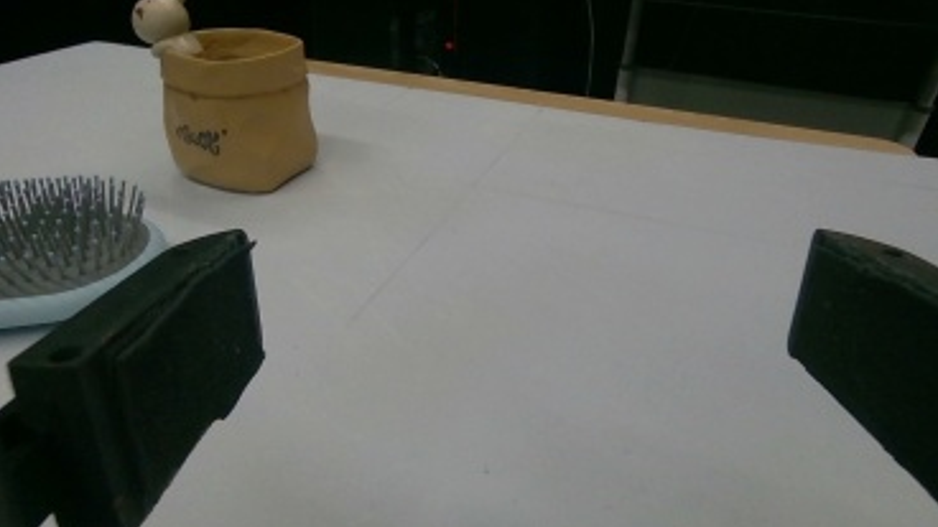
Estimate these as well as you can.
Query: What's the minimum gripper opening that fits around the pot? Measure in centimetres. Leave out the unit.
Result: 8
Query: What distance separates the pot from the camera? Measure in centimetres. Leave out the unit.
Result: 29
